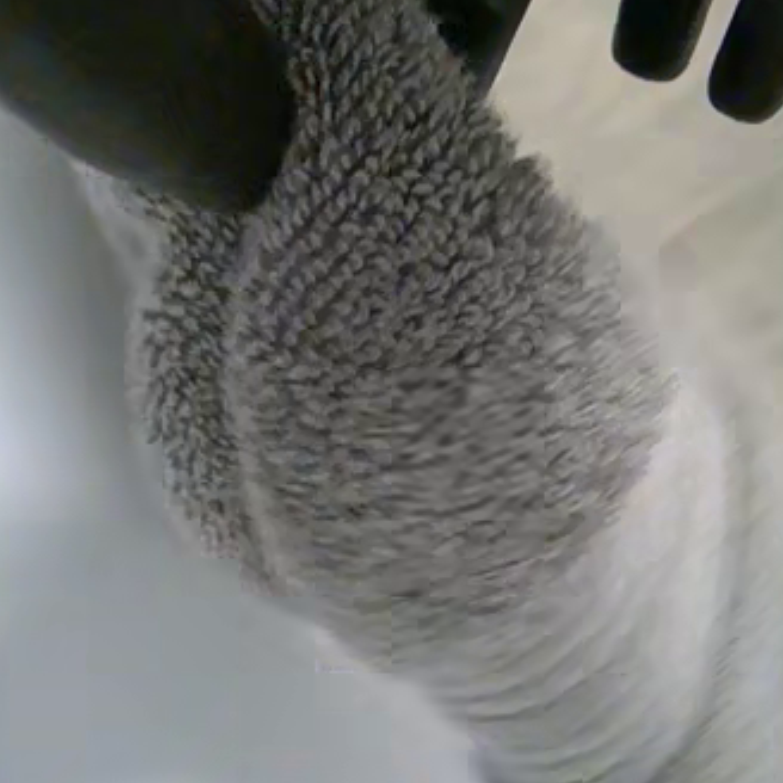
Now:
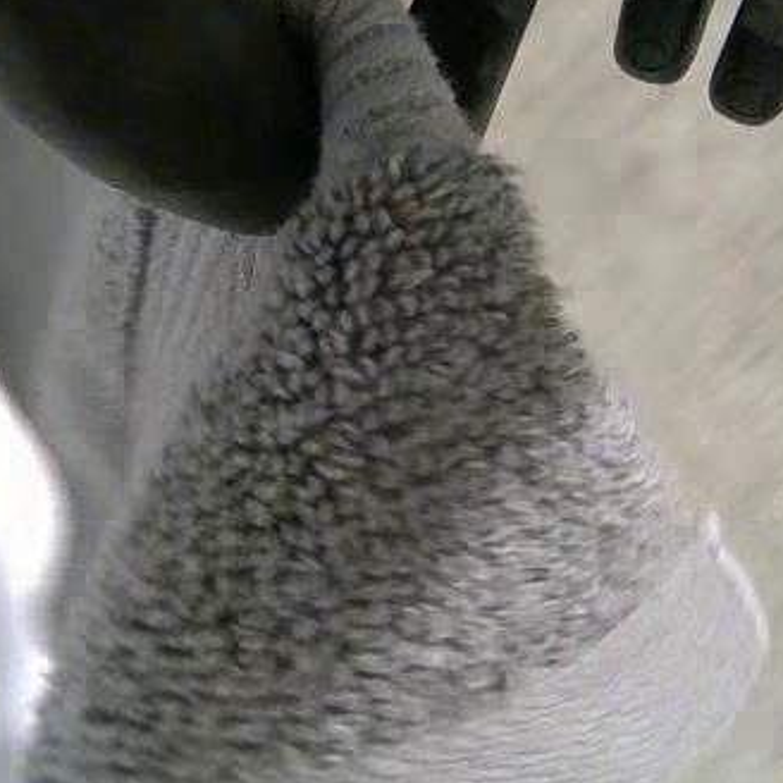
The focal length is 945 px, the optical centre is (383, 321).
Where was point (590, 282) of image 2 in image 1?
out of view
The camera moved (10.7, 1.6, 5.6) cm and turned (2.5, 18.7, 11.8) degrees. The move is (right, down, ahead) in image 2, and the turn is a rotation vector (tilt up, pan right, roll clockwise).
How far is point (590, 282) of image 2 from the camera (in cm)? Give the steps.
Match in image 1: out of view, so can't triangulate
Estimated depth ≈ 60.8 cm
